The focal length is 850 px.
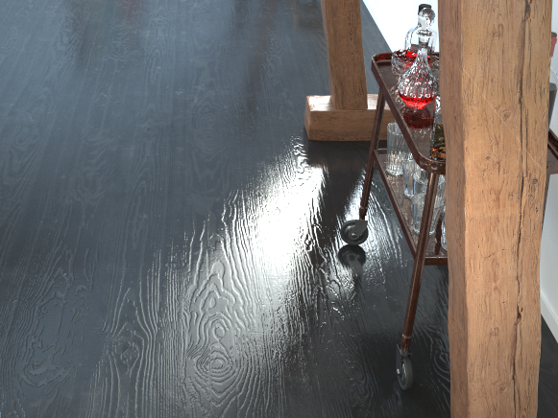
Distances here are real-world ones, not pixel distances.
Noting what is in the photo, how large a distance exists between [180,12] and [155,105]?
1415mm

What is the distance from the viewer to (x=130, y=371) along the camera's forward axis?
2491 mm

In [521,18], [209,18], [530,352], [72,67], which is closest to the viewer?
[521,18]

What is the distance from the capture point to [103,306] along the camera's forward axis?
274cm

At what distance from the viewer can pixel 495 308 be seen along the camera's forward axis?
5.54ft

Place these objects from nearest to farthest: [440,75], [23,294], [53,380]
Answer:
[440,75] < [53,380] < [23,294]

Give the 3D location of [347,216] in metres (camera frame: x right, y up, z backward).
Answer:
(0.26, -0.03, -3.28)

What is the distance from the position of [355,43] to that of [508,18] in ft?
7.42

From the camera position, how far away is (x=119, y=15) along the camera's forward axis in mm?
5191

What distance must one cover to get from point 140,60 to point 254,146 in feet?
3.81

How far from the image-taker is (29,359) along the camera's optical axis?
2518 millimetres

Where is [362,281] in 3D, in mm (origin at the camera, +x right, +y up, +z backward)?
(283, -245, -2917)

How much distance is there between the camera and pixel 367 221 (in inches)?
119

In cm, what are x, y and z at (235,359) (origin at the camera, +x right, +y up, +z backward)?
(-13, -45, -256)

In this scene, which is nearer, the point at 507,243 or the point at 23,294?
the point at 507,243

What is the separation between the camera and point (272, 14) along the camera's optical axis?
17.4 feet

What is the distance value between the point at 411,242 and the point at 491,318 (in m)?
0.70

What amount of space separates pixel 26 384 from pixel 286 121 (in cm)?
195

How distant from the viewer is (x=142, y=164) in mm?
3564

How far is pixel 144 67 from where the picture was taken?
4483 millimetres

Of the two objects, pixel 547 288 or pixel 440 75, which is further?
pixel 547 288

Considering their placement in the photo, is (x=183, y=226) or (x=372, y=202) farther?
(x=372, y=202)

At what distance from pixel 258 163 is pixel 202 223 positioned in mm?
533
